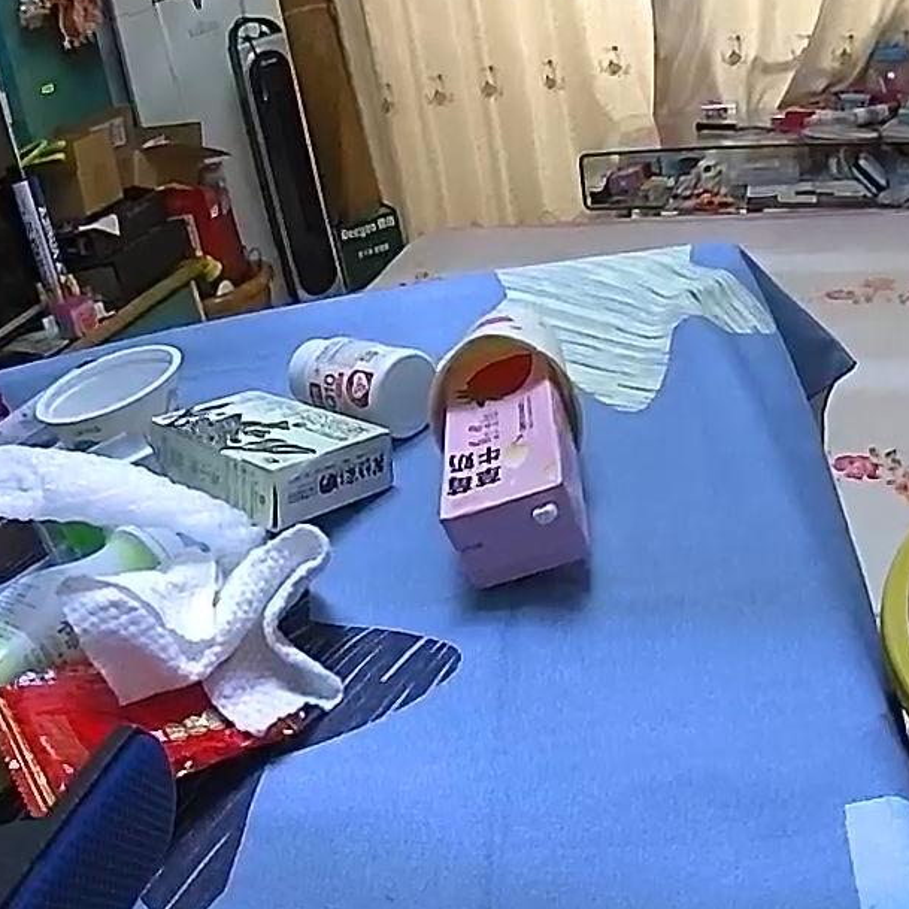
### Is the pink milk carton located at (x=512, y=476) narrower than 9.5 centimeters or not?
Yes.

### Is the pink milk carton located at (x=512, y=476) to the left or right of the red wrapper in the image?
Right.

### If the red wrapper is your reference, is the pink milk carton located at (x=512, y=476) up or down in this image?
Up.

